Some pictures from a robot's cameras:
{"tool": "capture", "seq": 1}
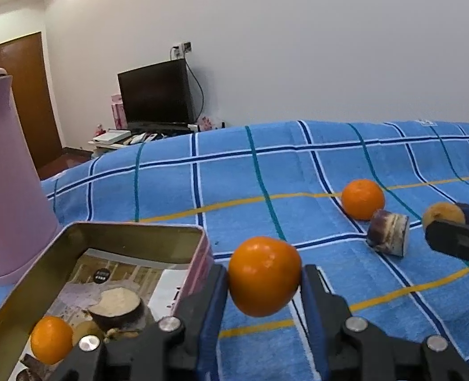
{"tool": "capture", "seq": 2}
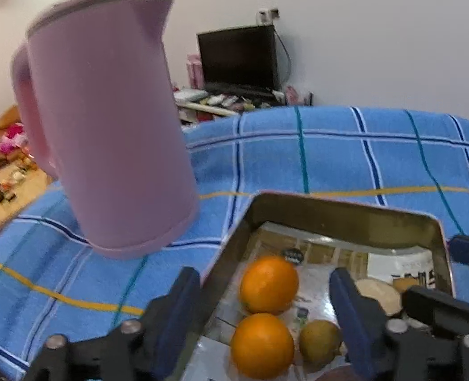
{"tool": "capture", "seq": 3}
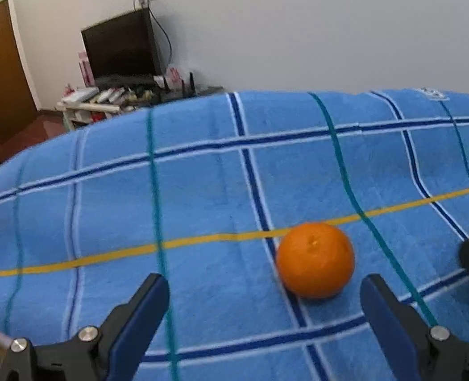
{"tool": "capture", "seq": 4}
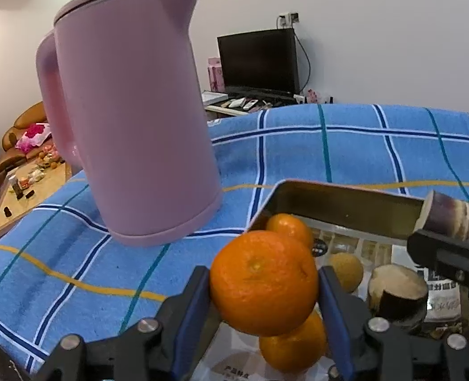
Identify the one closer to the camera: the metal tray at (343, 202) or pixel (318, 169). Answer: the metal tray at (343, 202)
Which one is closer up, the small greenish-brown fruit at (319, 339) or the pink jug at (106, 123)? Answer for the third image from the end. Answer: the small greenish-brown fruit
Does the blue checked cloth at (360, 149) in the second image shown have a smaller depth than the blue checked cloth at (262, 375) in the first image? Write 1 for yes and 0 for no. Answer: 0
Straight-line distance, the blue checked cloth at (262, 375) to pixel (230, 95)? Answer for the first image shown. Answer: 1.635 meters
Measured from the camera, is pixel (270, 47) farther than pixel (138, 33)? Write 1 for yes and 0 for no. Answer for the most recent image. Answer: 1
